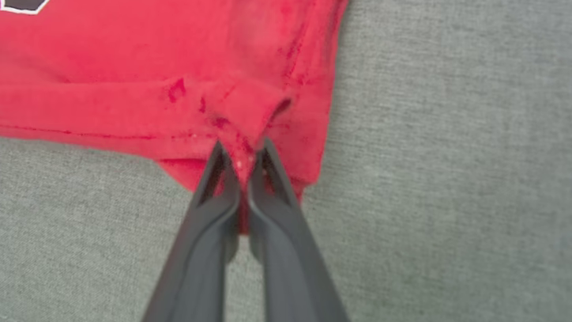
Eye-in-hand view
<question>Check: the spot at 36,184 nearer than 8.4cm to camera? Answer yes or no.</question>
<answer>no</answer>
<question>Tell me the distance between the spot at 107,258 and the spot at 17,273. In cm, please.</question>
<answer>4.9cm</answer>
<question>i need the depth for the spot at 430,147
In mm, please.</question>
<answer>158mm</answer>
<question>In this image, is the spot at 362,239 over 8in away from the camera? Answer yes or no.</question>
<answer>no</answer>
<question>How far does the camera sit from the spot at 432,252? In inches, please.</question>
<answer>6.1in</answer>
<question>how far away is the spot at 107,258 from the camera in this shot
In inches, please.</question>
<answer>6.5in</answer>
